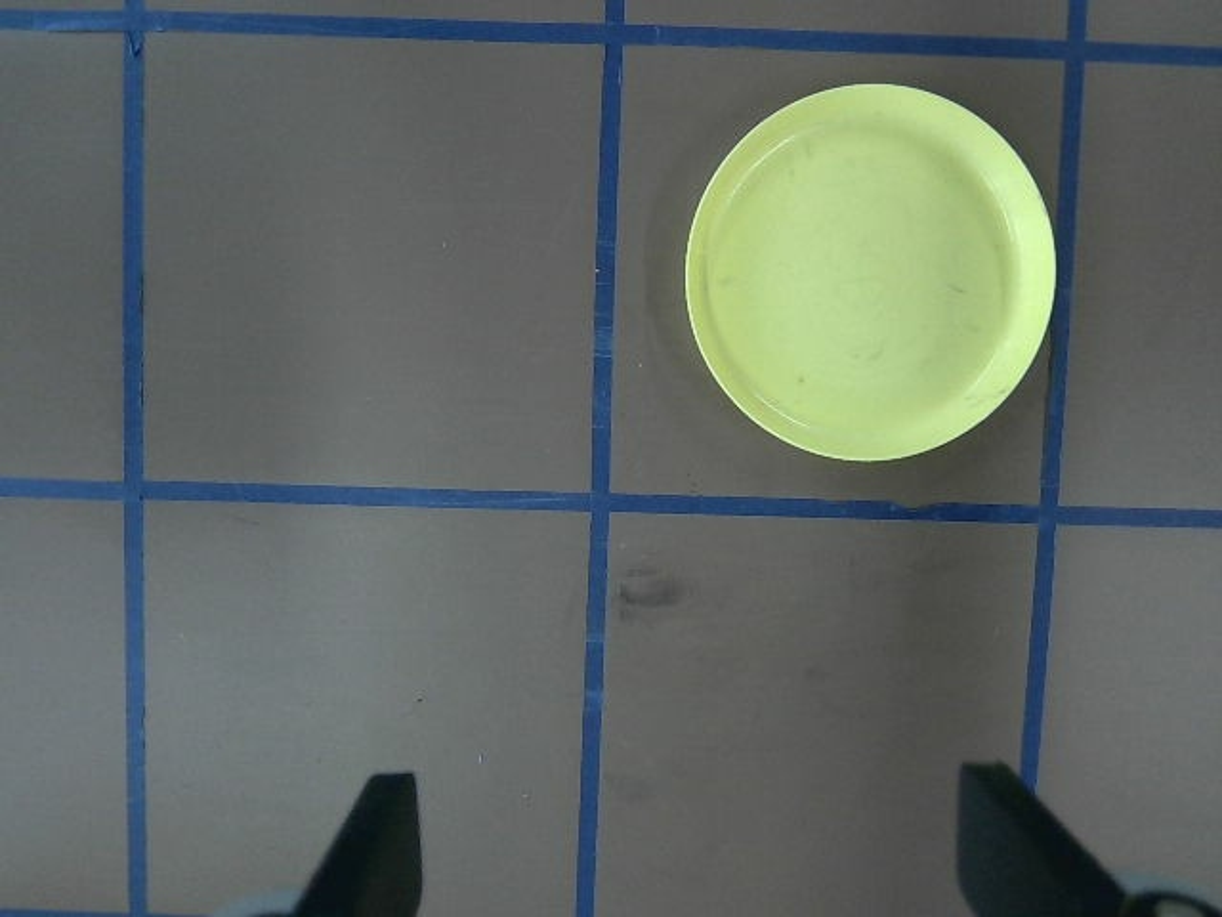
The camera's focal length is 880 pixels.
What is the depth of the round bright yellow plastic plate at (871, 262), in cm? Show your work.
Physical size ≈ 18.4 cm
Edge pixels: (870, 85), (870, 459)
Apparent size = 459 − 85 = 374 px
Distance from the camera = focal length × physical size / apparent size = 880 × 18.4 / 374 = 43.3 cm
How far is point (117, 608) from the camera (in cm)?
46.6
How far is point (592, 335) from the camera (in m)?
0.46
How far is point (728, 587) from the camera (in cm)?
46.7
